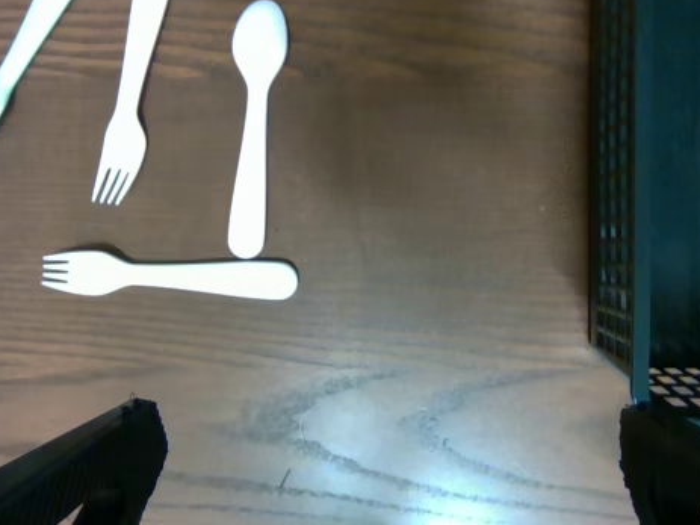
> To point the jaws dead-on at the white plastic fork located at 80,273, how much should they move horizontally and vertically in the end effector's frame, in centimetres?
left 18.7 centimetres, down 7.2 centimetres
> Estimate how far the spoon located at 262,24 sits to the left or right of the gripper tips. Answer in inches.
left 3.0 inches
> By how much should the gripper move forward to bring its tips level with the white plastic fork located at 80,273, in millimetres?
approx. 195 millimetres
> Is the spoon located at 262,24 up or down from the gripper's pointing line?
up
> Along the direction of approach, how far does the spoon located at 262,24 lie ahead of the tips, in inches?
approx. 10.4 inches
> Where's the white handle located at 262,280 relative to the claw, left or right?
left
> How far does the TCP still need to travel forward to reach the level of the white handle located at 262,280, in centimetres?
approx. 19.2 centimetres
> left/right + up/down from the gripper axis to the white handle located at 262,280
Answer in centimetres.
left 7.4 centimetres, down 7.5 centimetres
